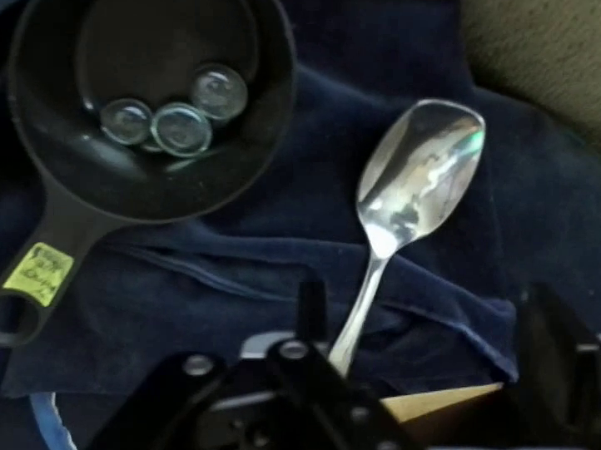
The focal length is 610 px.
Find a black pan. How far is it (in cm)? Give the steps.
Pixel: (149, 12)
Endpoints: (19, 135), (265, 166)
Span in the image = √((265 − 19)² + (166 − 135)²) = 248 px
Physical span ≈ 7.5 cm
Depth = focal length × physical span ÷ span in the image = 610 × 7.5 ÷ 248 = 18.4 cm
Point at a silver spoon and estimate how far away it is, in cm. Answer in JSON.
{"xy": [419, 172], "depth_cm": 21.5}
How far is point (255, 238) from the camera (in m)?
0.22
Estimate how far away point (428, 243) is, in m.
0.24
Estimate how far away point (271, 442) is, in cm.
11.9
